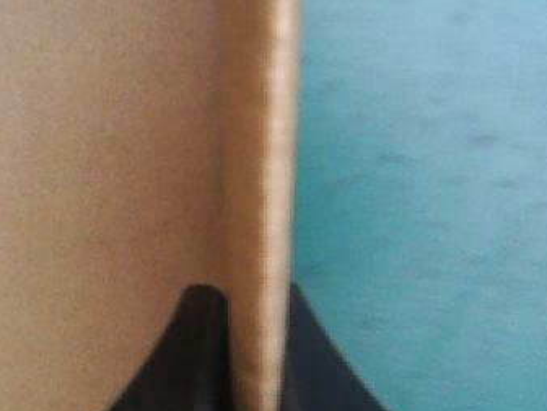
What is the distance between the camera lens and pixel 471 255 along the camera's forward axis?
0.621 ft

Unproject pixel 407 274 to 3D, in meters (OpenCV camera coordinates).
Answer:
(0.031, 0.016, 0.190)

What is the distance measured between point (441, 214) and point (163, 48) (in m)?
0.074

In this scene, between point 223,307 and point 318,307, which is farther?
point 318,307

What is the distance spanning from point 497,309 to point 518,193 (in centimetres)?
2.7

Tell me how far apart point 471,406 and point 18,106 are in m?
0.124

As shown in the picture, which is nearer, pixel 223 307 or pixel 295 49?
pixel 223 307

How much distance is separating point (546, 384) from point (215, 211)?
88mm

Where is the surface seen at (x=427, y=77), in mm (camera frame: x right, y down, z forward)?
(34, -29, 180)

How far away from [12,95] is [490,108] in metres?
0.105

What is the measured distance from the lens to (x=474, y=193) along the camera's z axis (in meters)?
0.186

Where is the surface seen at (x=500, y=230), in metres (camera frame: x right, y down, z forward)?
(0.052, 0.005, 0.188)

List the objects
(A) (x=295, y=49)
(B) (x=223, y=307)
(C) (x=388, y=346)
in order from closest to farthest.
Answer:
(B) (x=223, y=307), (A) (x=295, y=49), (C) (x=388, y=346)

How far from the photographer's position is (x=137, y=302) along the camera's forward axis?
181 millimetres

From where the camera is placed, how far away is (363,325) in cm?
19.2

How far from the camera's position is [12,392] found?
7.30 inches

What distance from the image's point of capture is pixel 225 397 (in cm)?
9.7

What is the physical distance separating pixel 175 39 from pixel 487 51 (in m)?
0.069

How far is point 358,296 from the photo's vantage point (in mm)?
190

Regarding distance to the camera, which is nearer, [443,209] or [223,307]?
[223,307]

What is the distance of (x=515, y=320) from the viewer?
0.193 m

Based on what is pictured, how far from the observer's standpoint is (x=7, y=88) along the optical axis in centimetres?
16.8

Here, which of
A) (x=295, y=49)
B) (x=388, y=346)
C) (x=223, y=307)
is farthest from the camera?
(x=388, y=346)
